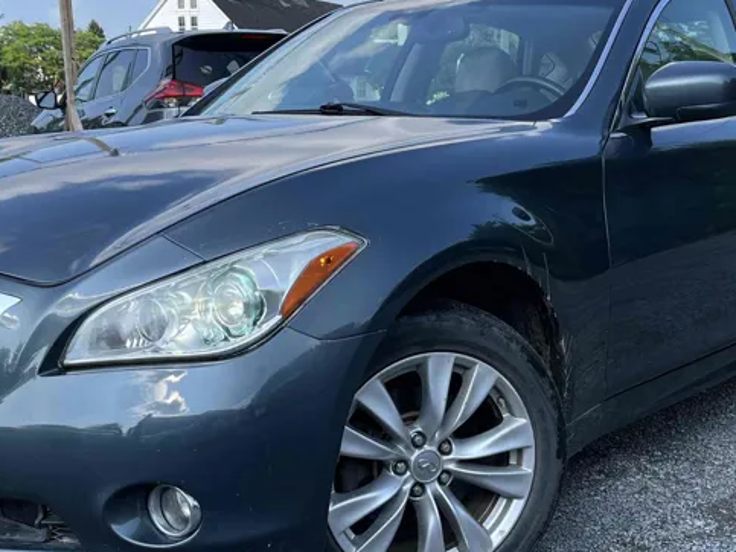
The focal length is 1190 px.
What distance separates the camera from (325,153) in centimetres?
285

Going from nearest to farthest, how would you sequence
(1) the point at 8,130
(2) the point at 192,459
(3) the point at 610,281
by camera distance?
(2) the point at 192,459 → (3) the point at 610,281 → (1) the point at 8,130

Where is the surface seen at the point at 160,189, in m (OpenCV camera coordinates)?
(-0.46, -0.19, 2.70)

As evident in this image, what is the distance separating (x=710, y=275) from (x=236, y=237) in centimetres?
175

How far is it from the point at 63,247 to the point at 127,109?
7.82m

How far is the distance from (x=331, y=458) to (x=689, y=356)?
1.54 meters

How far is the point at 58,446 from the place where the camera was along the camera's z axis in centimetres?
234

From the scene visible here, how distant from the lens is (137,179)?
9.20 ft

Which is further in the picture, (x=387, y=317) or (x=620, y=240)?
(x=620, y=240)

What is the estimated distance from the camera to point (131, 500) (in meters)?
2.39

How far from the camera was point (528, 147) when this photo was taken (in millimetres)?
3050

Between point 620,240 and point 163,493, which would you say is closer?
point 163,493

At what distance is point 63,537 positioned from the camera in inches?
96.6

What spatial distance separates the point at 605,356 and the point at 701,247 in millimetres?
590

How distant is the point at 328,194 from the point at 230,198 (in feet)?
0.69

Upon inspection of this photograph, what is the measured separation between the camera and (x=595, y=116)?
327 centimetres

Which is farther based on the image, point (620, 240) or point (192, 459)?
point (620, 240)

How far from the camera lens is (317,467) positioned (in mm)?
2436

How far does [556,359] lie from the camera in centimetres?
302

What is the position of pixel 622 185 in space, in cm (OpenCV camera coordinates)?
(70, -25, 324)

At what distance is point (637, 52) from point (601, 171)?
522 millimetres

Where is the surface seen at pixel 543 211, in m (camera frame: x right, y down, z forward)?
(0.44, -0.16, 2.98)

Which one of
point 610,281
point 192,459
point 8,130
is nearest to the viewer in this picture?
point 192,459
